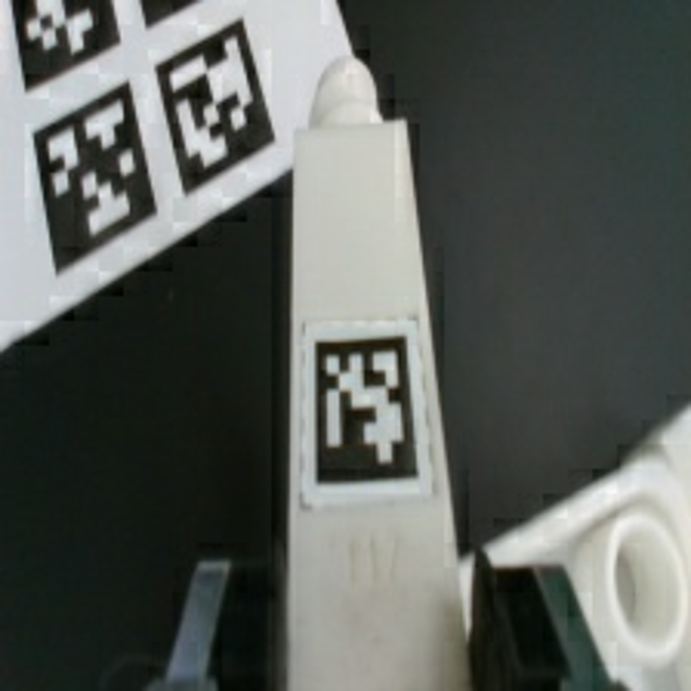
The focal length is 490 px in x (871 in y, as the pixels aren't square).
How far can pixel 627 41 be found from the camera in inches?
11.00

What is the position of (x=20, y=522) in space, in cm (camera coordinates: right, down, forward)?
(-13.8, 4.3, 20.3)

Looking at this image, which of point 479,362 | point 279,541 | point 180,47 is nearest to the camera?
point 279,541

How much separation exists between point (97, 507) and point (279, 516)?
0.076 m

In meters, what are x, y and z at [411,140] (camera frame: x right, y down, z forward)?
(0.032, -0.059, 0.255)

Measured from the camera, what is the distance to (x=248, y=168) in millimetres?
244

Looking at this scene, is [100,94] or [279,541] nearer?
[279,541]

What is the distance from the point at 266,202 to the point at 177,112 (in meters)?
0.054

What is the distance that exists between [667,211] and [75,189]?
0.300 metres

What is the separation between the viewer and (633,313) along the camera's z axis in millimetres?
243

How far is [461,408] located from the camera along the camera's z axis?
0.226 meters

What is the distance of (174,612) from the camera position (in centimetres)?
20.1

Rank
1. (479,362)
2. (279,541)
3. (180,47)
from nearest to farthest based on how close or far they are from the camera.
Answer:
(279,541) → (479,362) → (180,47)

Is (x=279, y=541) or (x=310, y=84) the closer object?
(x=279, y=541)

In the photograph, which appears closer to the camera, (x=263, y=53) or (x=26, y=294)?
(x=26, y=294)

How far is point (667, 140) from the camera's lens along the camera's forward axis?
267 mm

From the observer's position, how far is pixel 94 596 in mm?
200

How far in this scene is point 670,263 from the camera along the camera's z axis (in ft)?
0.821

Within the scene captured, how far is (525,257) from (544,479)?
63mm

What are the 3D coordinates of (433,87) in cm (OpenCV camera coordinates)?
(4.5, -7.6, 26.3)

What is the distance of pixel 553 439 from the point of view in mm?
227

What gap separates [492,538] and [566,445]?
0.045 metres

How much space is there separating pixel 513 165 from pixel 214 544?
18.2cm
